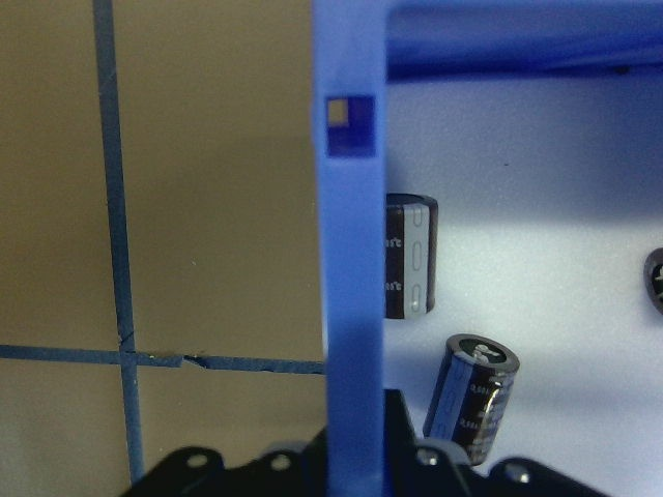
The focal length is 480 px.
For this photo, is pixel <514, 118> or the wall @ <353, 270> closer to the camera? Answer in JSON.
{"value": "wall @ <353, 270>"}
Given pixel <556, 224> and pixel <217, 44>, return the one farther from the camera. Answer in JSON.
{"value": "pixel <217, 44>"}
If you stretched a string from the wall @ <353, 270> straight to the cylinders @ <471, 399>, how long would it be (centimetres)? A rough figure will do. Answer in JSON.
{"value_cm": 14}
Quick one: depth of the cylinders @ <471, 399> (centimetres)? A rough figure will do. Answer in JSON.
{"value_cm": 20}
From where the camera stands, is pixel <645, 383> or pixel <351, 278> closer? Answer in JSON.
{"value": "pixel <351, 278>"}
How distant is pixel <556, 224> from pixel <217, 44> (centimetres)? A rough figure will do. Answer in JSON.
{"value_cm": 20}
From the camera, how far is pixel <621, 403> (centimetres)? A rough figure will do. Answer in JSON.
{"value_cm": 24}
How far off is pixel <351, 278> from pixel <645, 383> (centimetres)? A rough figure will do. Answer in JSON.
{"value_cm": 22}
